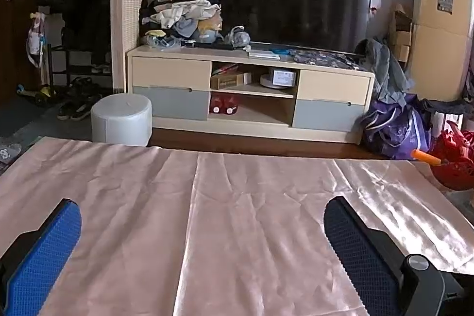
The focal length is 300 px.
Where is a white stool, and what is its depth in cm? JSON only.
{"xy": [121, 119], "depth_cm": 133.7}
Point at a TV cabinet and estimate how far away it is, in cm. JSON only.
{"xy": [252, 90], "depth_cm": 176.9}
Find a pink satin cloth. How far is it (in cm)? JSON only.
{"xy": [204, 240], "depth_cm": 45.0}
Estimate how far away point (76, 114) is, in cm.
186.4
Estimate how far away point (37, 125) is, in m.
1.728
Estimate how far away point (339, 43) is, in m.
1.952
